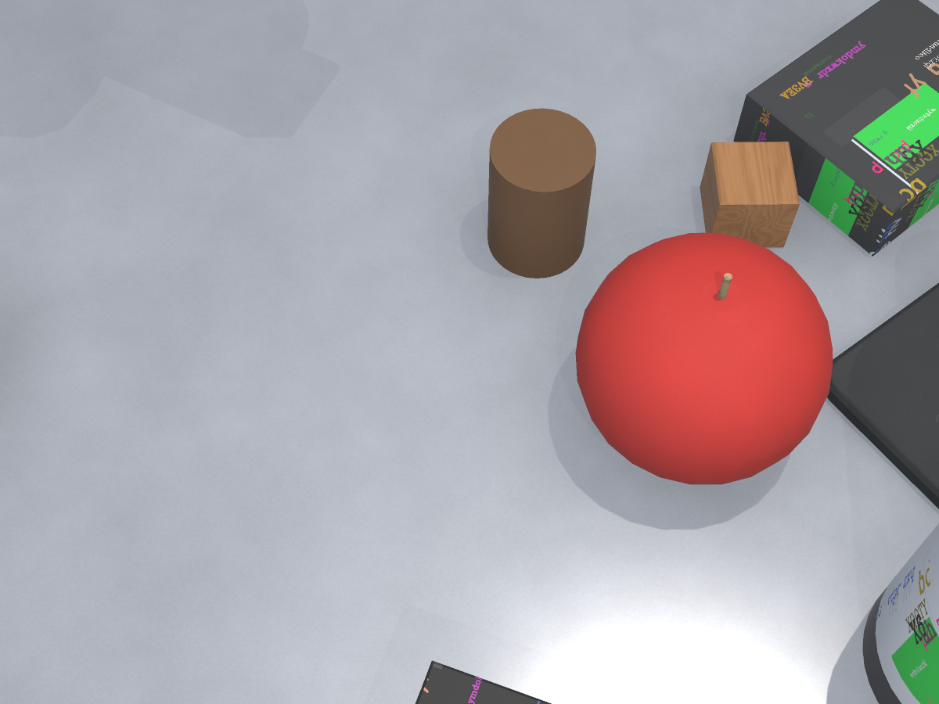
> Tell which is farther away: the spot at pixel column 915, row 655 or the cube near column 750, row 192.
Between the spot at pixel column 915, row 655 and the cube near column 750, row 192, the one lying at greater depth is the cube near column 750, row 192.
> Tell which is farther away: the spot at pixel column 731, row 252 or the spot at pixel column 75, row 339.
Between the spot at pixel column 731, row 252 and the spot at pixel column 75, row 339, the one lying at greater depth is the spot at pixel column 75, row 339.
> 10 inches: is the cylinder near column 539, row 192 farther than that from the camera? Answer yes or no.
Yes.
